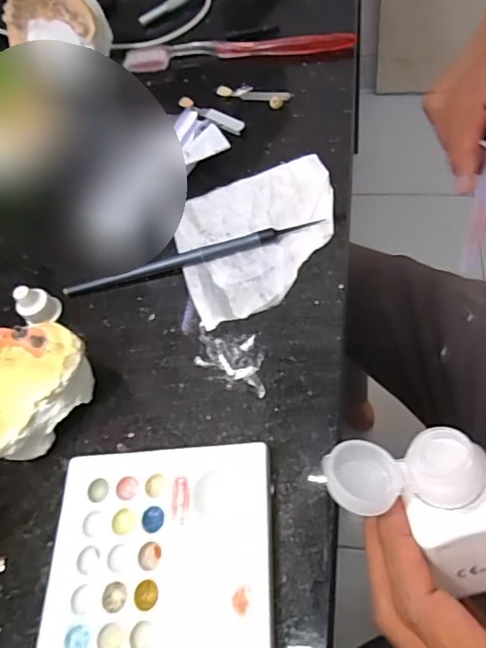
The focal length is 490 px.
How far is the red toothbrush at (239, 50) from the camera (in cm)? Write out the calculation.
Opposite edges: (122, 62), (356, 38)
True size parallel to the image plane ~ 19.4 cm
Size in the image = sqrt((356 - 122)**2 + (62 - 38)**2) = 235 px
Depth = focal length * true size / size in the image = 490 * 19.4 / 235 = 40.5 cm
